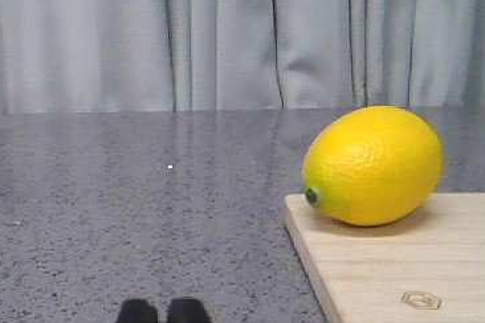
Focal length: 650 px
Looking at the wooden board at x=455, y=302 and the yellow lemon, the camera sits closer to the wooden board.
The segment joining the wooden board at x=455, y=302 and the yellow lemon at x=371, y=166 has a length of 0.082 metres.
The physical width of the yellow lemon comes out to 0.077 metres.
